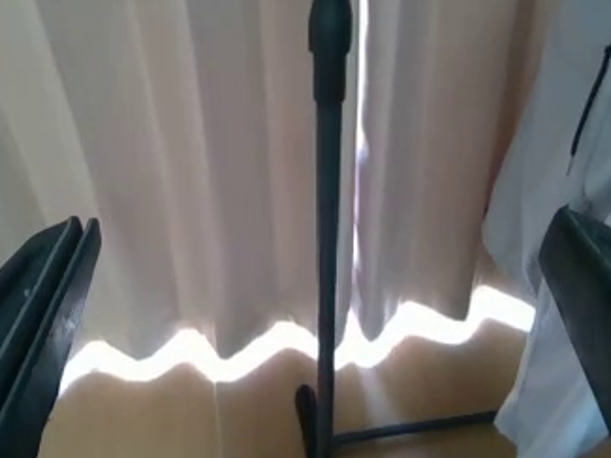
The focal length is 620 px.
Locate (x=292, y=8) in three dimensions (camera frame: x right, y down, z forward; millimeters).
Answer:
(-15, -243, 684)

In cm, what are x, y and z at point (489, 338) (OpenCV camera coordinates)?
(35.6, 21.4, 118.5)

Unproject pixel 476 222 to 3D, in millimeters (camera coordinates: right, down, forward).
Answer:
(284, -10, 1030)

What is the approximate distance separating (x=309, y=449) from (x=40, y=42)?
69.7 centimetres

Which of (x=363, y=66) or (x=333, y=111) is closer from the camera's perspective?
(x=333, y=111)

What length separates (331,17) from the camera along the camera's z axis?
1.494 ft

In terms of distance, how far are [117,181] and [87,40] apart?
0.650ft

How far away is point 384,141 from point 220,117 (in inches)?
9.63

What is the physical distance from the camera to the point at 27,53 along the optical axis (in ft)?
2.202

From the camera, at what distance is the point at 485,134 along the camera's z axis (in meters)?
0.905

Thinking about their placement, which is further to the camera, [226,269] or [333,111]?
[226,269]

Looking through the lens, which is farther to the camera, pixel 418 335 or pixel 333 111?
pixel 418 335

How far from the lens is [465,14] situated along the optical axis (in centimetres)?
77.1

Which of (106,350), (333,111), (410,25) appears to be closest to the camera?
(333,111)

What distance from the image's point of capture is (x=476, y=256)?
3.581 feet

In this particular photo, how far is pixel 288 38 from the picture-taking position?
27.87 inches

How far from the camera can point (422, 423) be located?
1046mm

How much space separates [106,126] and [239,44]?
0.641 ft

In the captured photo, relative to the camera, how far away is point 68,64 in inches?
27.07

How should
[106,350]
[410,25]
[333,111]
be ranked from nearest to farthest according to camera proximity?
[333,111] < [410,25] < [106,350]

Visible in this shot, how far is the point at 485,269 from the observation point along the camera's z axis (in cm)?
112.8

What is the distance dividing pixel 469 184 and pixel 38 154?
0.628 m

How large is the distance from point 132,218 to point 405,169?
16.01 inches
